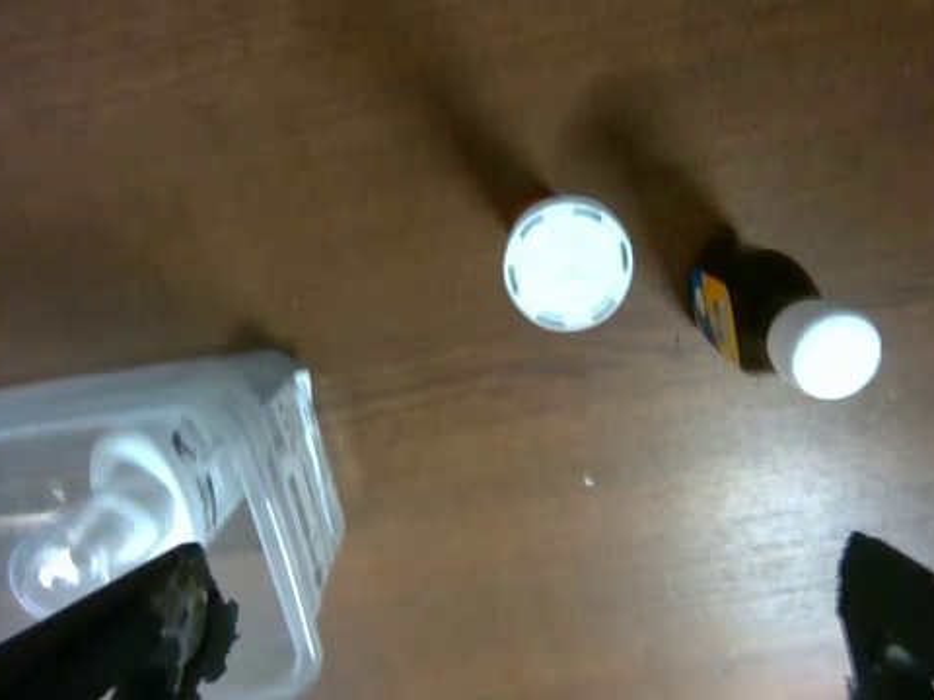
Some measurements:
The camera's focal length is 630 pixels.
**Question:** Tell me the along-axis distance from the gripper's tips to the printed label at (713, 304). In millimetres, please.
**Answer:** About 180 mm, forward only.

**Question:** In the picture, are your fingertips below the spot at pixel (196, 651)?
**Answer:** No.

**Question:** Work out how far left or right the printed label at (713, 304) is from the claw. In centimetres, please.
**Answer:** 8.8 cm right, roughly.

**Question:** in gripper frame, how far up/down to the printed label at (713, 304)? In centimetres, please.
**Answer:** It's 2.3 cm down.

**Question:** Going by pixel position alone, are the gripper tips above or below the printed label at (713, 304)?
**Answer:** The gripper tips appear below the printed label at (713, 304) in the photo.

